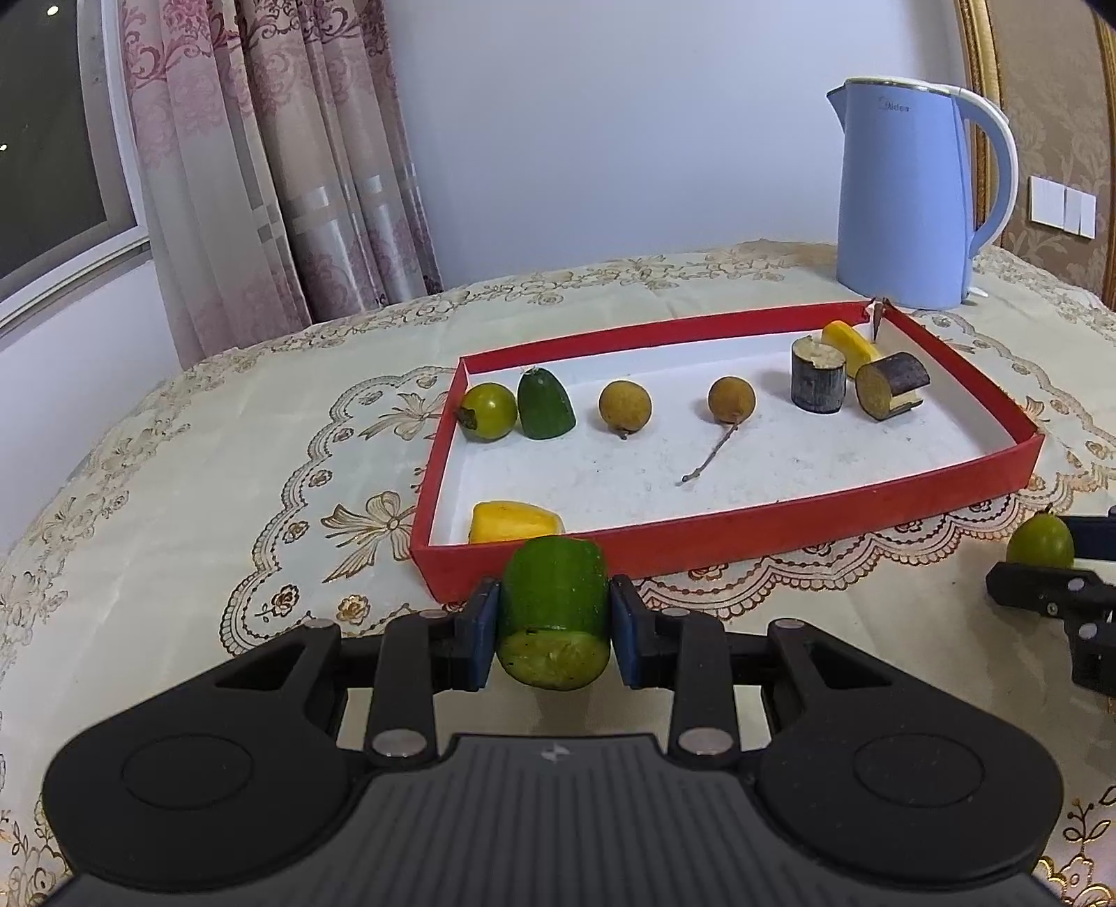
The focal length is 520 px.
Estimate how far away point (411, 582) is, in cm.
23.3
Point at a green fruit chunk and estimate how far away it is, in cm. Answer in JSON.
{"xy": [544, 401], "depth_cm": 29.4}
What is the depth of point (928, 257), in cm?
38.3
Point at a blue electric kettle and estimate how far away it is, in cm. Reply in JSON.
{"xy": [908, 241], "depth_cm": 38.5}
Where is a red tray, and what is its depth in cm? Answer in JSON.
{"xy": [637, 549], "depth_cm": 19.9}
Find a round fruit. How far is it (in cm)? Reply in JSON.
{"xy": [486, 414], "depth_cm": 30.2}
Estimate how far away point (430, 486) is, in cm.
24.1
